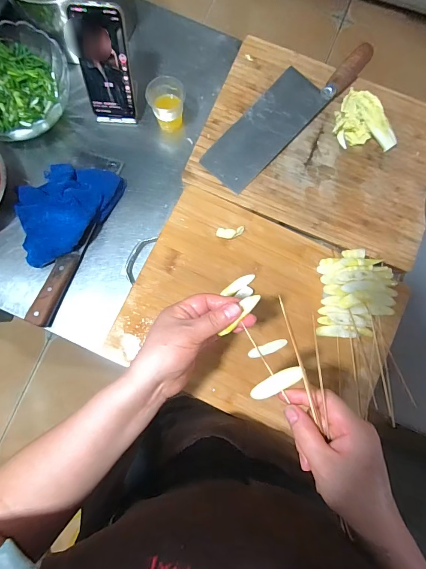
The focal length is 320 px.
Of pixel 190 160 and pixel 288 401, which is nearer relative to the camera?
pixel 288 401

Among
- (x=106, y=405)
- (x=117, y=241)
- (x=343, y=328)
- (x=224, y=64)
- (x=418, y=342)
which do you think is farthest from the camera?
(x=418, y=342)

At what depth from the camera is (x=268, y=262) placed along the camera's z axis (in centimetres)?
50.5

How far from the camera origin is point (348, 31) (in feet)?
5.585

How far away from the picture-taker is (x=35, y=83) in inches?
21.45

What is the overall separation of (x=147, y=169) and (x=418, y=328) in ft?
3.289

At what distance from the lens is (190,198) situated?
52.6 cm

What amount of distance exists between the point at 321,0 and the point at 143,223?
185.0 centimetres

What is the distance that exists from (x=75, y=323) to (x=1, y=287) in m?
0.133

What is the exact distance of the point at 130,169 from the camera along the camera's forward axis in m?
0.555

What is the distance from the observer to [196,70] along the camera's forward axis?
1.922 ft

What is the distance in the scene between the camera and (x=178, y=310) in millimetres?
338

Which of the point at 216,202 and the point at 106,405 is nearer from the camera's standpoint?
the point at 106,405

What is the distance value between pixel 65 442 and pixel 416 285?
1.205m

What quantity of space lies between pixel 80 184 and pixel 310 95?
40.2 centimetres

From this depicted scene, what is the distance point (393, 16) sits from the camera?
1.623m

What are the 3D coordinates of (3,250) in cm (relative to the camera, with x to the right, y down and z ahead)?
(-33.6, -5.4, 51.9)

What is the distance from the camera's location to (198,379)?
0.466 meters

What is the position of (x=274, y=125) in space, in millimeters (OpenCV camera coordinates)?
(102, -265, 538)

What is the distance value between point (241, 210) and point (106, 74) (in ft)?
0.968

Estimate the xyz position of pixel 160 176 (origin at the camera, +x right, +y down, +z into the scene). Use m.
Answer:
(-0.089, -0.186, 0.554)

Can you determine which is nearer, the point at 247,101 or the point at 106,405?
the point at 106,405

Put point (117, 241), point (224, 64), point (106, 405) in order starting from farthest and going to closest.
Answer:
point (224, 64) > point (117, 241) > point (106, 405)
